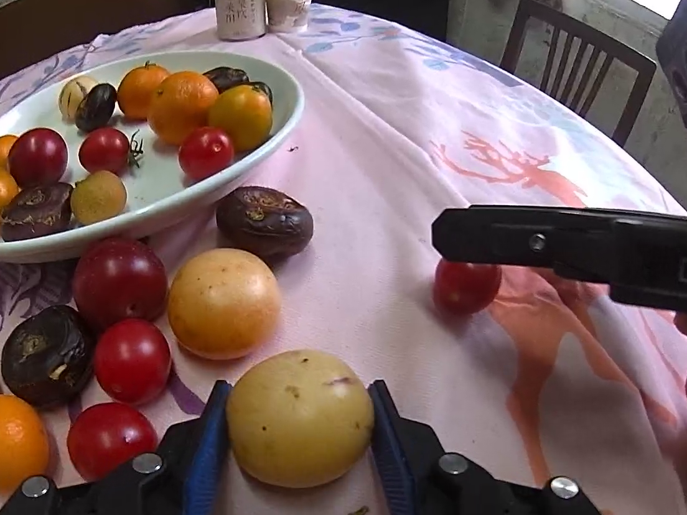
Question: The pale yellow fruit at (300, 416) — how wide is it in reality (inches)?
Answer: ~1.6 inches

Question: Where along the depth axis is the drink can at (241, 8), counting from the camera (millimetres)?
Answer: ~375 millimetres

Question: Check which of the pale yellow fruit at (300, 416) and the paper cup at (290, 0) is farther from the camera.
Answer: The paper cup

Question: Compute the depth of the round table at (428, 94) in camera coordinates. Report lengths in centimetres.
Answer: ~27.9 centimetres

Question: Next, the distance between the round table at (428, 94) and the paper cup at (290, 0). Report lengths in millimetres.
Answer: ~265 millimetres

